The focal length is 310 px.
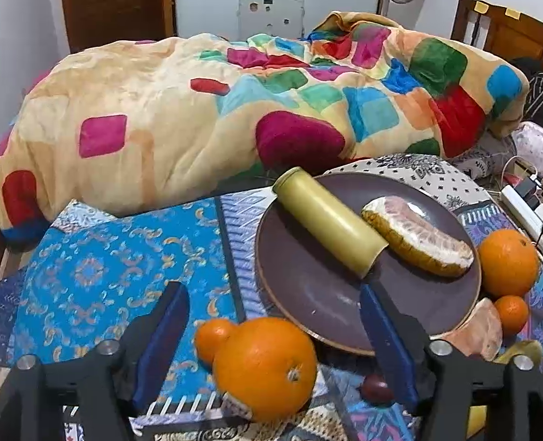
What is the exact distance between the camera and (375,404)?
0.167 m

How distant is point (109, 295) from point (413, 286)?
0.823ft

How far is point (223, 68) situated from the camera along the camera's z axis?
0.685 metres

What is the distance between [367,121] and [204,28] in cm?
162.3

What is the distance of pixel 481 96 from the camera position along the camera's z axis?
0.510m

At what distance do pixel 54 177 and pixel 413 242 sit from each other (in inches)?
22.12

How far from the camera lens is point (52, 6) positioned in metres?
1.508

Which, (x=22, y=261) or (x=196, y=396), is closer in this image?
(x=196, y=396)

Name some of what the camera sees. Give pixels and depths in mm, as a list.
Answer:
- patterned quilt [115,264]: 246 mm
- small mandarin [212,337]: 182 mm

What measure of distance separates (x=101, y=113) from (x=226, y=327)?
0.473m

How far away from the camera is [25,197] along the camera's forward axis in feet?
1.433

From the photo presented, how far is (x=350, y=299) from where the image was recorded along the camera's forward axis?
0.223 meters

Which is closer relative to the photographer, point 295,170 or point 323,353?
point 323,353

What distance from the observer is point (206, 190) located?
1.483 feet

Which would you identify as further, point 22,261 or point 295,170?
point 22,261

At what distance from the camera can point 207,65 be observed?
2.218 feet

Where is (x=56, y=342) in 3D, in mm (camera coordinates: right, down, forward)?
(-173, 100, 188)

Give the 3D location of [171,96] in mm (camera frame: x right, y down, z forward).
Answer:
(-182, -221, 501)
